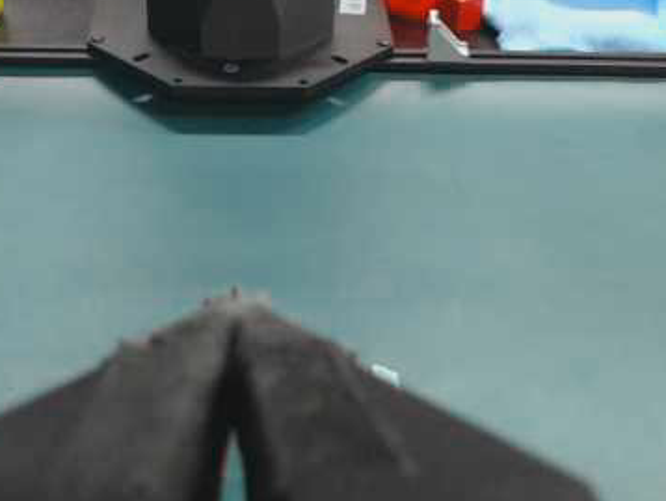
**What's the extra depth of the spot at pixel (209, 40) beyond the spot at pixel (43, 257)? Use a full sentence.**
From the viewpoint, the spot at pixel (209, 40) is farther than the spot at pixel (43, 257) by approximately 11.4 cm.

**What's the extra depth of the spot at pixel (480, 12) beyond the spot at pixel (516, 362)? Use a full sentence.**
From the viewpoint, the spot at pixel (480, 12) is farther than the spot at pixel (516, 362) by approximately 26.3 cm.

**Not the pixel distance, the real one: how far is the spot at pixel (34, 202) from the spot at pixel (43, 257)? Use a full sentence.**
Taking depth into account, the spot at pixel (34, 202) and the spot at pixel (43, 257) are 5.4 cm apart.

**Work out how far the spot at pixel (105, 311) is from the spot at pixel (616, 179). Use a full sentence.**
Measured point to point, the spot at pixel (105, 311) and the spot at pixel (616, 179) are 31.3 cm apart.

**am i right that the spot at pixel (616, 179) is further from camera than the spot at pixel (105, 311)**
Yes.

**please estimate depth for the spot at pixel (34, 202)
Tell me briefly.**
The depth of the spot at pixel (34, 202) is 63.7 cm.

